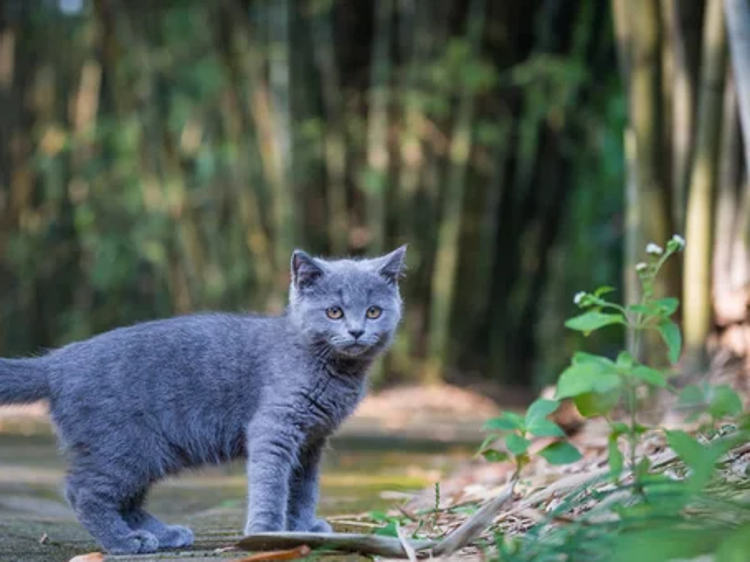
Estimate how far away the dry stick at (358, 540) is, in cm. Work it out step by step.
Opposite edges: (241, 549), (513, 495)
Physical span ≈ 18.9 cm
Span in pixels = √((513 − 241)² + (549 − 495)²) = 277 px
Focal length ≈ 2440 px
Distance = focal length × physical span / span in pixels = 2440 × 18.9 / 277 = 166.5 cm
